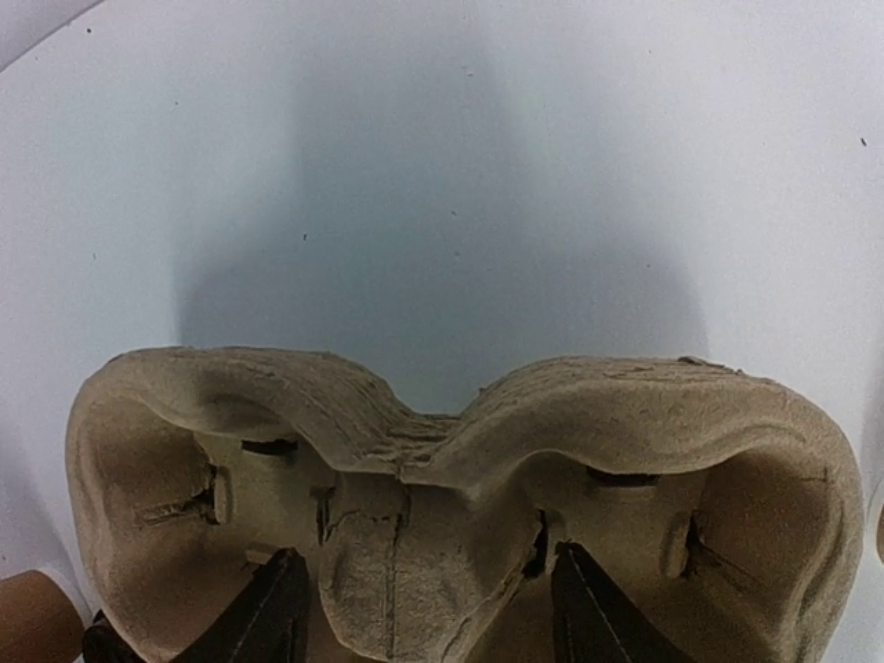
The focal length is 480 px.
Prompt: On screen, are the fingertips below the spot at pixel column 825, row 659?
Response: no

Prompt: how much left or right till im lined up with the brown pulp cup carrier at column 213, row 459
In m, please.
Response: left by 0.071 meters

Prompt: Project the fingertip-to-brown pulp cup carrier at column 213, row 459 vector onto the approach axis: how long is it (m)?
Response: about 0.049 meters

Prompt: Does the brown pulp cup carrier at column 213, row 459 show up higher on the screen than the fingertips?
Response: yes

